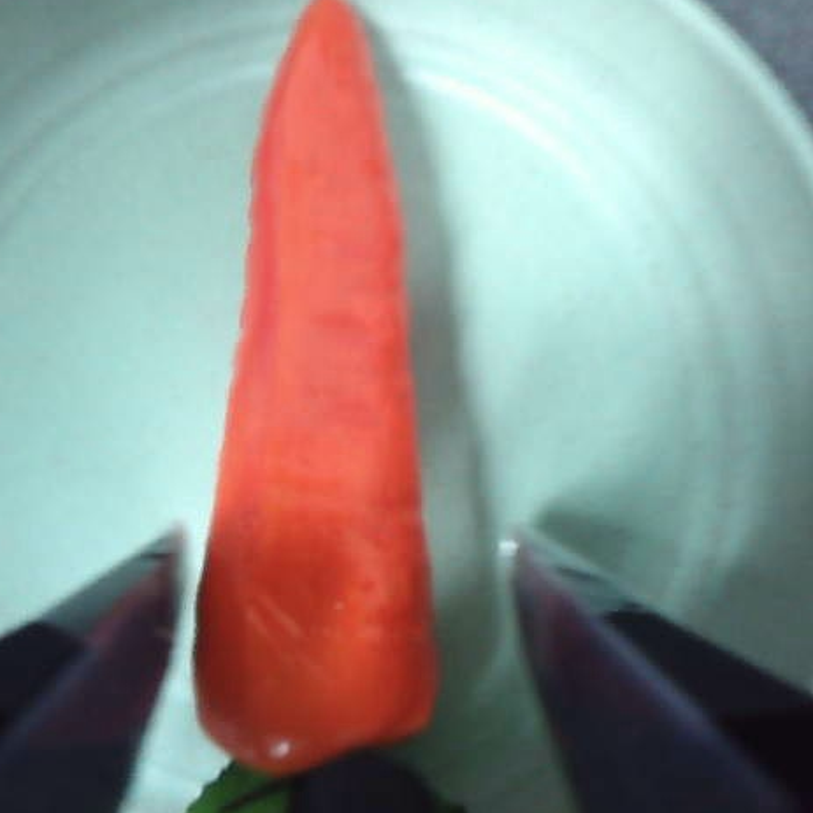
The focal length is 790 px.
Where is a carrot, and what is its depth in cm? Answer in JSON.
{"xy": [315, 640], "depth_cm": 10.9}
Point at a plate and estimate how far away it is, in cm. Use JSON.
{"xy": [650, 341], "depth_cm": 14.7}
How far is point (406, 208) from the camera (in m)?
0.16
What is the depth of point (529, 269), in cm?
15.3
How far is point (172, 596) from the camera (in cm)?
11.7
